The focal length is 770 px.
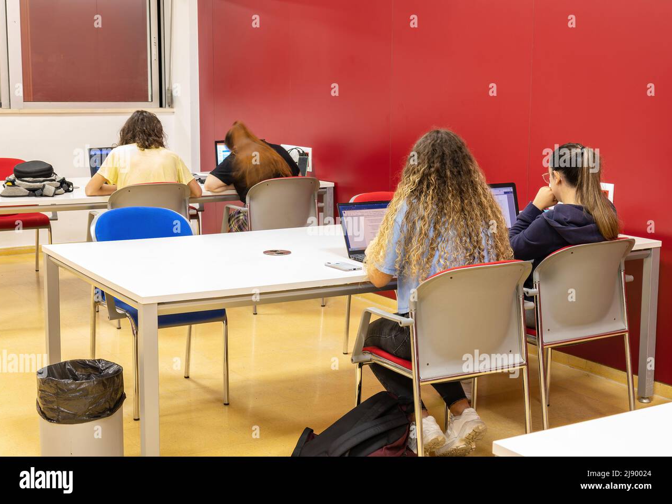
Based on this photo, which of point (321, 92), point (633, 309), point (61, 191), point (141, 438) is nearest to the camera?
point (141, 438)

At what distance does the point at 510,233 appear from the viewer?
132 inches

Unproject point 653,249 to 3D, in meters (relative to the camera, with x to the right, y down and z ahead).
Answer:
(1.45, -0.01, 3.51)

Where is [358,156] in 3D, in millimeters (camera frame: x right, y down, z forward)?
(161, -688, 5531)

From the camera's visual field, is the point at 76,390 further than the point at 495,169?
No

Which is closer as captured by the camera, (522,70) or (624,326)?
(624,326)

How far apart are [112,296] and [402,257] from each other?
133cm

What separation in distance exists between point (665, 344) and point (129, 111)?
5.44 m

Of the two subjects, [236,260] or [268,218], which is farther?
[268,218]

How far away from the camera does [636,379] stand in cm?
380

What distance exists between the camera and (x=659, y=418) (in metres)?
1.49

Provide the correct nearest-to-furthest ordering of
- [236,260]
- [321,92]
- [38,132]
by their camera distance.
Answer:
[236,260], [321,92], [38,132]

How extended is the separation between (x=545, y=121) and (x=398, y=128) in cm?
124

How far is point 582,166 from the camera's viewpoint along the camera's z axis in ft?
10.4

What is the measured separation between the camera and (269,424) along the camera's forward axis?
328 cm

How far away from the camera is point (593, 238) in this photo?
3.18 meters

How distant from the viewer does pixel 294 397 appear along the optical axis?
360 centimetres

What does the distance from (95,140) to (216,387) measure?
4241mm

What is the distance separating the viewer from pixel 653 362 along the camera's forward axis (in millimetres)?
3603

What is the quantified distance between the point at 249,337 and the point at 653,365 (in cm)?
219

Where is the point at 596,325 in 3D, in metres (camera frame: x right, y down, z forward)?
(1.08, 0.30, 3.18)

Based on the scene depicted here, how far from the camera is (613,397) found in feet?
12.1

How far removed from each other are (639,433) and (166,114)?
6.82 meters
